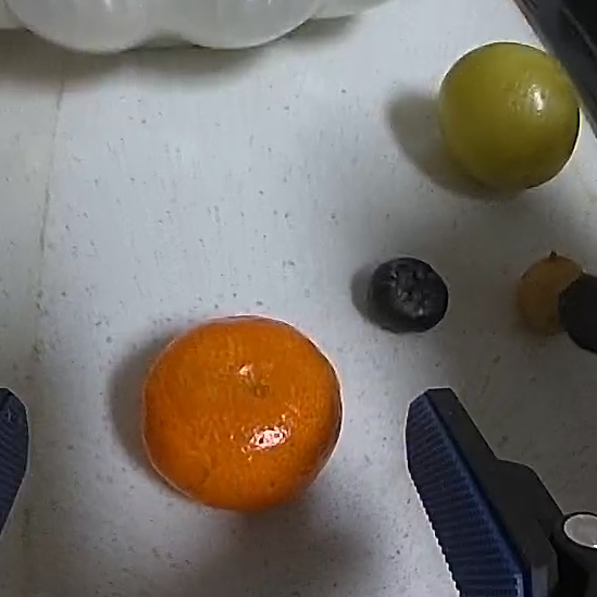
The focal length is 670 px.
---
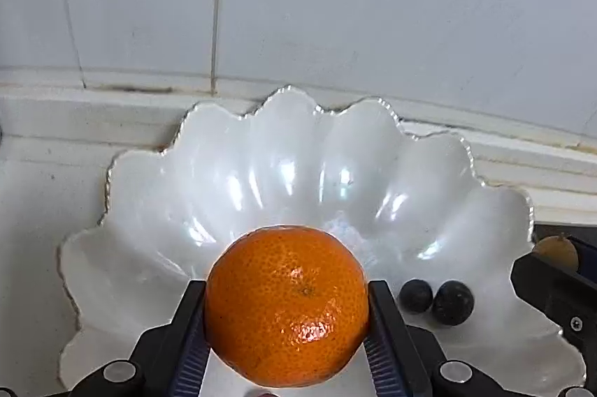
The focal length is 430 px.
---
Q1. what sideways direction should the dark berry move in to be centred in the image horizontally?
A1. left

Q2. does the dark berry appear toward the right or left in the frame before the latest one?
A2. right

